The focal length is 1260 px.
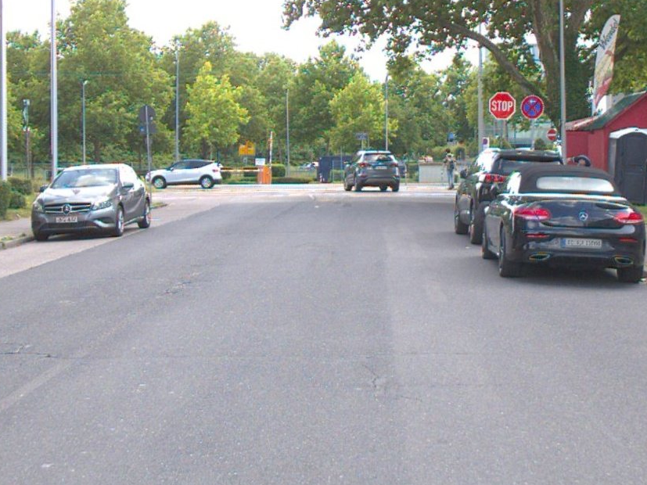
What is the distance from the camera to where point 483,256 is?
1935 cm

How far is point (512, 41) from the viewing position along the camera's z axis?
47984mm

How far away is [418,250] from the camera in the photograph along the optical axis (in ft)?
66.7

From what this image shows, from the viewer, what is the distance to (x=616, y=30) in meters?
43.1

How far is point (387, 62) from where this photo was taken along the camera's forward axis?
4984 centimetres

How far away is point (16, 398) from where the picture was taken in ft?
27.0

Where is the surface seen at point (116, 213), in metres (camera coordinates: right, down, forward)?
(-4.15, -0.54, 25.35)

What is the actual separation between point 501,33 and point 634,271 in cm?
3285

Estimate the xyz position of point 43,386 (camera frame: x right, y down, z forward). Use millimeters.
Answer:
(-1901, 929, 8672)

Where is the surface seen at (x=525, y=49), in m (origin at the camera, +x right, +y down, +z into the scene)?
(7.80, -7.08, 48.34)

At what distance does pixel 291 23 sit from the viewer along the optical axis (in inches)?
1878

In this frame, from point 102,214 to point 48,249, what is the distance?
9.55 ft

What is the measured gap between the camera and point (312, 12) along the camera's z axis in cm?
4630

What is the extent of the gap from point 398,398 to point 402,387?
52 cm

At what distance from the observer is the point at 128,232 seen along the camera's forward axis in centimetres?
2687
